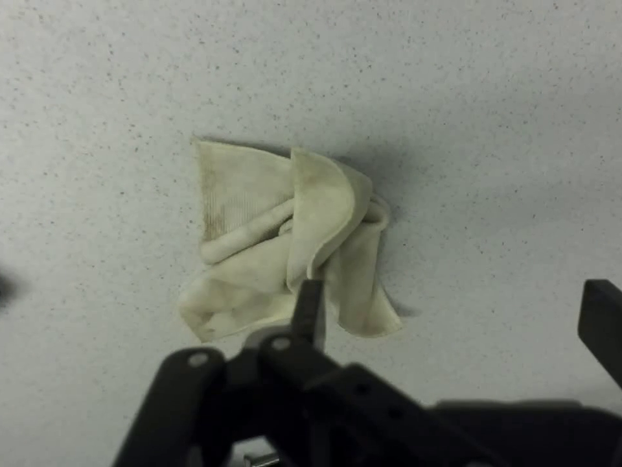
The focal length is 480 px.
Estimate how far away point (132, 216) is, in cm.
36.0
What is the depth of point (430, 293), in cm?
45.4
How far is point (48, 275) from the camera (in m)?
0.371
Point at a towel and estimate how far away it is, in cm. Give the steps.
Pixel: (297, 216)
Endpoints: (202, 240), (379, 235)
Apparent span = sqrt((379 - 202)^2 + (240 - 235)^2) = 177 px
Real span: about 14.5 cm
Depth = focal length * real span / apparent span = 480 * 14.5 / 177 = 39.3 cm
